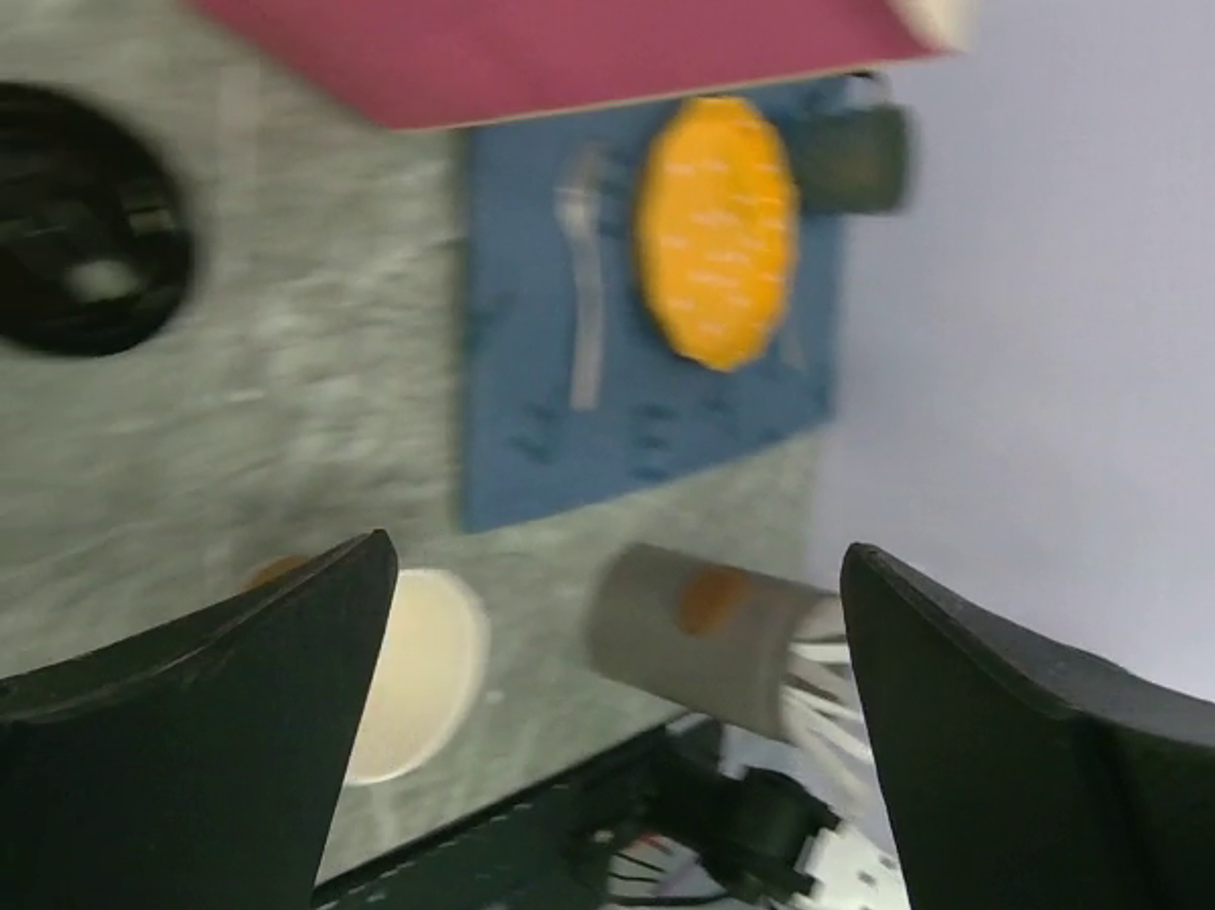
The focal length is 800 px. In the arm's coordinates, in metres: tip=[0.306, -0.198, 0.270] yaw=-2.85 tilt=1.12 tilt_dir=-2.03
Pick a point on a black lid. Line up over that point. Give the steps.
Black lid: pixel (96, 242)
Spot straight below the gripper: (82, 437)
Error right in the image ≈ 0.008 m
Error up in the image ≈ 0.073 m
Image right, in the arm's axes = (cos(yaw), sin(yaw)) = (cos(-2.85), sin(-2.85)) = (-0.958, -0.287)
Image up, in the arm's axes = (-sin(yaw), cos(yaw)) = (0.287, -0.958)
Move = error right · image right + error up · image up = 0.008 · (-0.958, -0.287) + 0.073 · (0.287, -0.958) = (0.013, -0.072) m
New position = tip + move = (0.306, -0.198) + (0.013, -0.072) = (0.319, -0.270) m
Length of the move = √(0.013² + (-0.072)²) = 0.073 m
Lined up before the move (within 0.02 m)? 0.073 ≥ 0.02, so no
